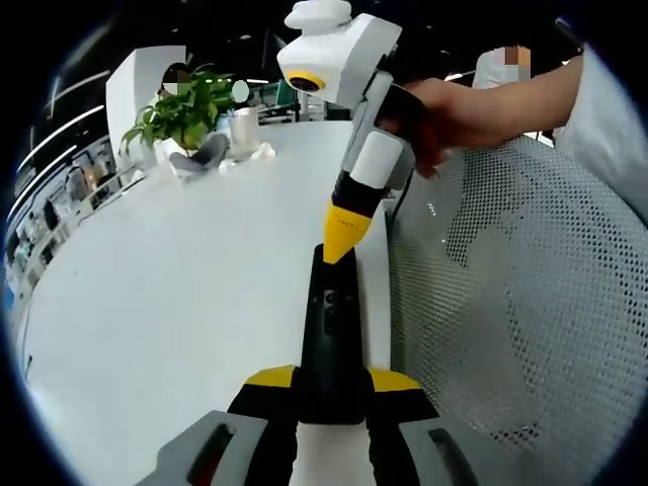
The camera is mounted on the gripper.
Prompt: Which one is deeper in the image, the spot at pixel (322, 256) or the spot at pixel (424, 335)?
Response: The spot at pixel (322, 256) is deeper.

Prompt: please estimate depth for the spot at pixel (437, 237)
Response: That's 17.2 cm.

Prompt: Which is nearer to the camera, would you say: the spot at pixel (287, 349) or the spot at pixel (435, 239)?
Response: It looks like the spot at pixel (287, 349) is nearer.

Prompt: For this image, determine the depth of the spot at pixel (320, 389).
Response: The spot at pixel (320, 389) sits about 10.5 cm away.

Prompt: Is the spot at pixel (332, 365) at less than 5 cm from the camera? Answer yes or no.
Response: No

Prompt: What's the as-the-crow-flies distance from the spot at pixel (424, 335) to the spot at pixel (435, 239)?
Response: 8.4 cm or so.

